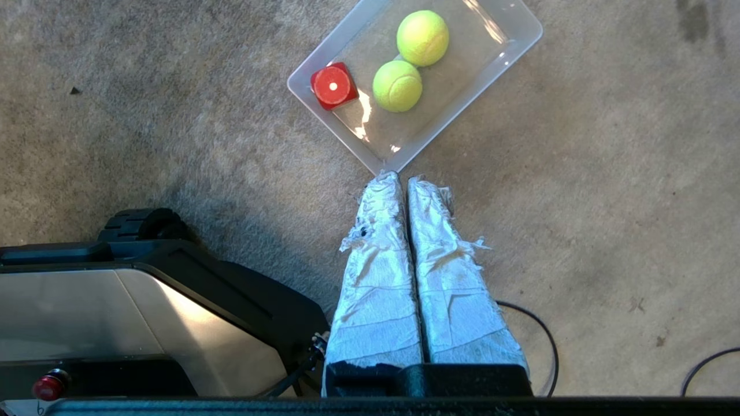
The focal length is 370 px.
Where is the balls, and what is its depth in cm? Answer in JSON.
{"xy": [397, 86], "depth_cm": 46.2}
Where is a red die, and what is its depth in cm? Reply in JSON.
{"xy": [333, 86], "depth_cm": 47.5}
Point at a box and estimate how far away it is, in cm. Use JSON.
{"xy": [521, 40], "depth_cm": 48.0}
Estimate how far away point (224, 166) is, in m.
0.558
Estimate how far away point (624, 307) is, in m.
0.623
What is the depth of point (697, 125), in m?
0.536
